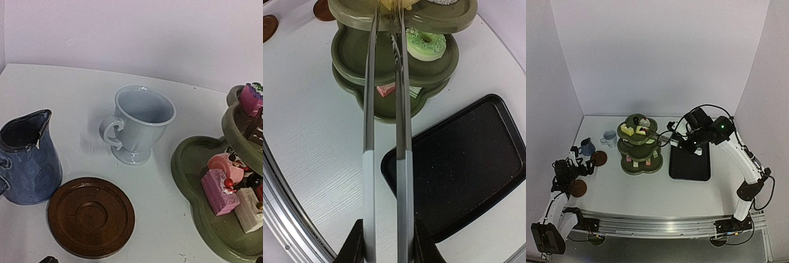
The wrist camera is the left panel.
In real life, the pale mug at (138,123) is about 11.6 centimetres long.
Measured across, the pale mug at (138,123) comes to 7.4 centimetres.
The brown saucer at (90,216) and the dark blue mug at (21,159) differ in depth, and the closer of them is the dark blue mug.
